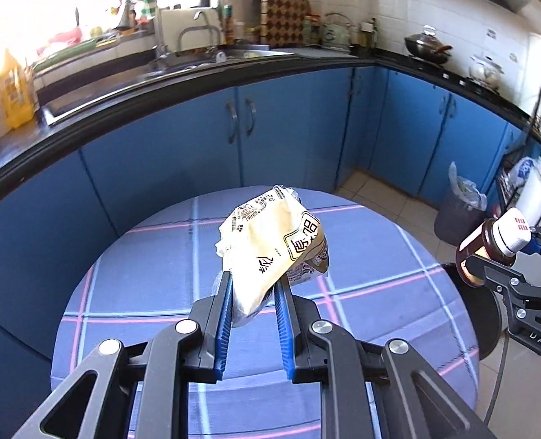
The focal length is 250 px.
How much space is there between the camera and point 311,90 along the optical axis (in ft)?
2.558

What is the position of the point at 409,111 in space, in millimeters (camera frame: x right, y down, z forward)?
(800, -611, 1183)

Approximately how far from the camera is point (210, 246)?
0.358m

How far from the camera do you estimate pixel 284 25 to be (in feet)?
3.259

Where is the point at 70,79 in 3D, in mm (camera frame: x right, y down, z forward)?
(-664, -483, 543)

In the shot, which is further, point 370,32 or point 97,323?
point 370,32

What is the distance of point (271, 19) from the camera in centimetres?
92.1

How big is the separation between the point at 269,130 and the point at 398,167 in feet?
3.581

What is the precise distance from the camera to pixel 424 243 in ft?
3.918

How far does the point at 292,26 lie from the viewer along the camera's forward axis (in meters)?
1.031

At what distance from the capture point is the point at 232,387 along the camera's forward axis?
0.218 m

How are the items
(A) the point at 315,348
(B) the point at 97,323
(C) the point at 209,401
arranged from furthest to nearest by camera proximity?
(B) the point at 97,323 > (C) the point at 209,401 > (A) the point at 315,348

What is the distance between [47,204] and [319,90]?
877 mm

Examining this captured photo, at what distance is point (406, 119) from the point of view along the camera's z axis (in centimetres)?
121.6

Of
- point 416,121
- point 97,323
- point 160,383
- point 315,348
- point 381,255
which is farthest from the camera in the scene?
point 416,121

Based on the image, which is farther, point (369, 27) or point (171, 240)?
point (369, 27)

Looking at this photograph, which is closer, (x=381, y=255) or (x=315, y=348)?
(x=315, y=348)

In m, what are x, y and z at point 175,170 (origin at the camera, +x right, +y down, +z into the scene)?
(-0.205, -0.107, 0.511)

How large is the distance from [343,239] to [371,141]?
4.342ft

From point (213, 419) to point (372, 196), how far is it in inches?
58.53

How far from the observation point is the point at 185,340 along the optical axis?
6.9 cm

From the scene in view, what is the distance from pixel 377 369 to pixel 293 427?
0.205 meters

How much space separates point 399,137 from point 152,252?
1.465m
